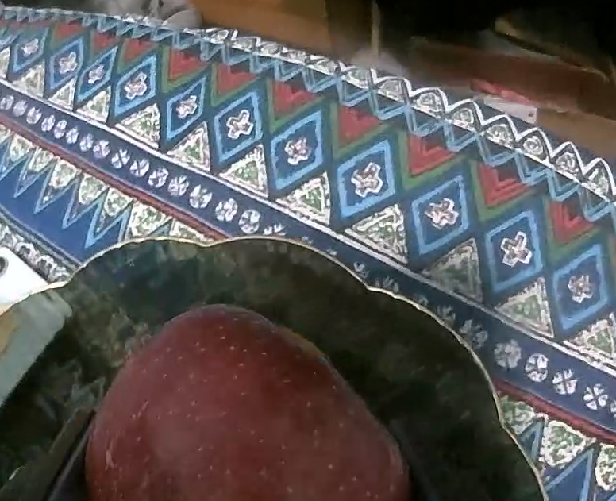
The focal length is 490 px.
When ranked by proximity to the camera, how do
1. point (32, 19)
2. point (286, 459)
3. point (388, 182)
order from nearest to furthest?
point (286, 459)
point (388, 182)
point (32, 19)

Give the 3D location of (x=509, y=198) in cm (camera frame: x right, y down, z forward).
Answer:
(8.9, -2.4, 20.3)

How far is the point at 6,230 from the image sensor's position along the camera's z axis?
247 mm

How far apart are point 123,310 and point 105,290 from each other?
0.025 metres

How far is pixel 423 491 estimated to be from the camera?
0.274ft

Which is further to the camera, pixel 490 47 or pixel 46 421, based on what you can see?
pixel 490 47

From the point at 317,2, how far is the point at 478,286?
55.4 cm

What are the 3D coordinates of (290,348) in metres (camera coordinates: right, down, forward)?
(-0.003, 0.017, 0.086)

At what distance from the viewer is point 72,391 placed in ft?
0.669

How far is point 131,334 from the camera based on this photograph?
0.695 ft

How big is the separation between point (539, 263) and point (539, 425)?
6.7 cm

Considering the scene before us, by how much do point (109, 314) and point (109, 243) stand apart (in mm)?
41

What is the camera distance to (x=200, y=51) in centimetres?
25.6

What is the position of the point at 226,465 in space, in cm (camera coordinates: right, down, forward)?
(-1.2, 3.2, 6.8)

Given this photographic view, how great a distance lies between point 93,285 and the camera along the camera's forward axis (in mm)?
186

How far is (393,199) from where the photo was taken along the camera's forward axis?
0.215 meters

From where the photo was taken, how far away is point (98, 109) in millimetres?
260

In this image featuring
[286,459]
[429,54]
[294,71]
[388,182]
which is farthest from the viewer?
[429,54]

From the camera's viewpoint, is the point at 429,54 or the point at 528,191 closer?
the point at 528,191

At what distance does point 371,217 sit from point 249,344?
0.140 metres

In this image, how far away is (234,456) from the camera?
68mm

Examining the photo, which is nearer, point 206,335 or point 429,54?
point 206,335

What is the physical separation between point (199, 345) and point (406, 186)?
0.501 feet
